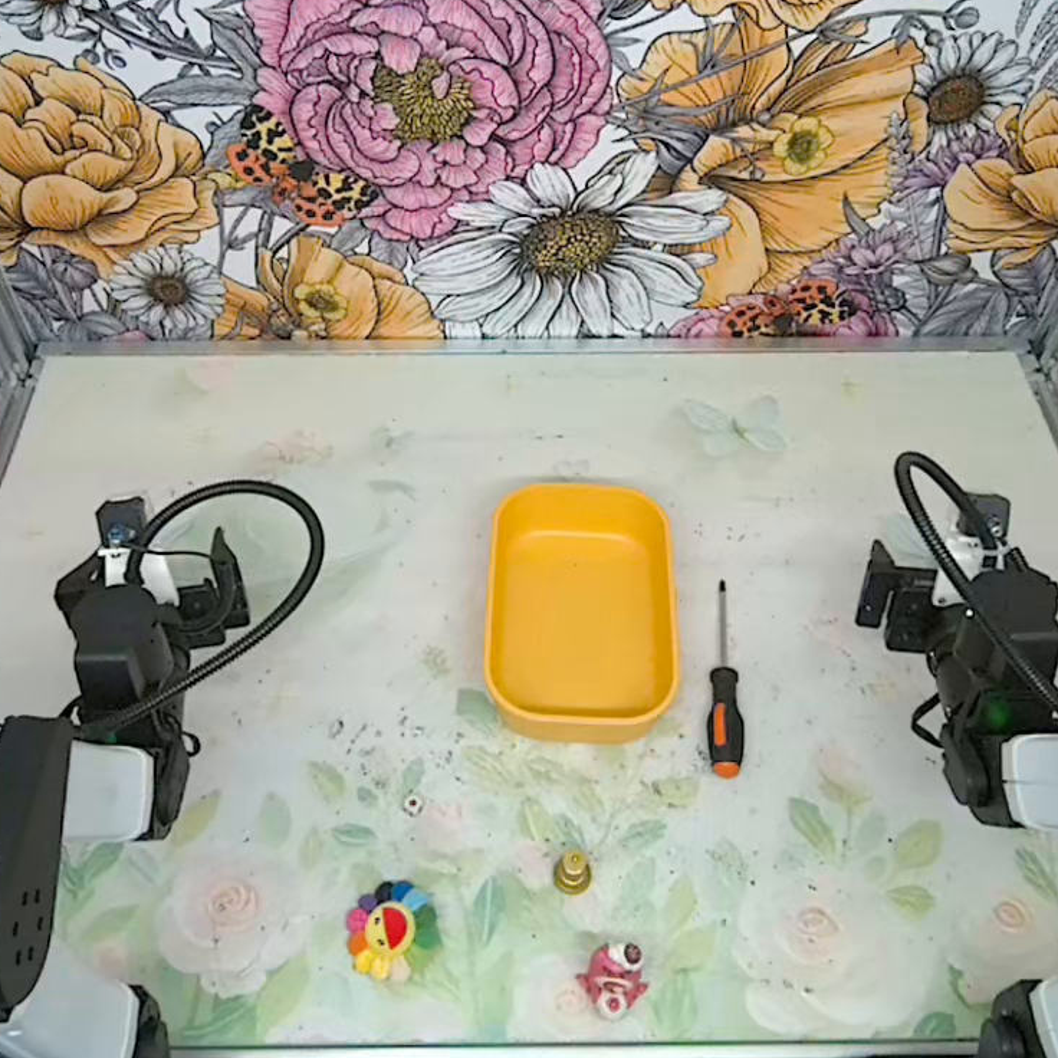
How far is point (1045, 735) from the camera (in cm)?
68.4
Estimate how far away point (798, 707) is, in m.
0.96
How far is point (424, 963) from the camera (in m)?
0.82
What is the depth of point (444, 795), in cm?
90.9
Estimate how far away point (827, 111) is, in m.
1.06
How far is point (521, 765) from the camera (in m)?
0.92
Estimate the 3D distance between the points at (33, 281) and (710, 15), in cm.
76.6
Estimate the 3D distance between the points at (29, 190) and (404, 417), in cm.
44.8
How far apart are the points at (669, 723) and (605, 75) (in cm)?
59.6
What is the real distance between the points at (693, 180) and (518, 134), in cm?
18.9
